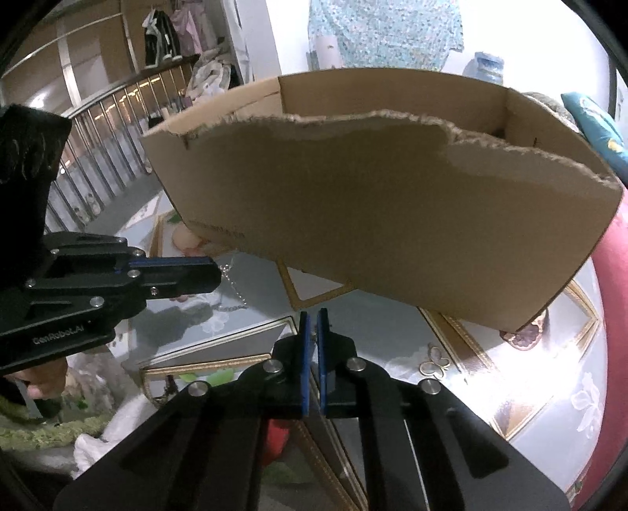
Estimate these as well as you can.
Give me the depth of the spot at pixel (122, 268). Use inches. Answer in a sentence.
The camera is separated from the spot at pixel (122, 268) by 3.8 inches.
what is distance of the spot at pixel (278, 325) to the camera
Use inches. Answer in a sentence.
Looking through the camera, the spot at pixel (278, 325) is about 5.7 inches away.
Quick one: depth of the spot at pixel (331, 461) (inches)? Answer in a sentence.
In camera coordinates, the spot at pixel (331, 461) has a depth of 3.4 inches.
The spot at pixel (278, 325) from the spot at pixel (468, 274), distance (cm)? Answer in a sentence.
The straight-line distance between the spot at pixel (278, 325) and the spot at pixel (468, 274) is 11.1 centimetres.
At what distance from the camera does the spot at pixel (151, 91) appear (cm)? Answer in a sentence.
The spot at pixel (151, 91) is at a depth of 161.8 centimetres.
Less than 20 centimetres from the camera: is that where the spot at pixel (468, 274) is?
yes
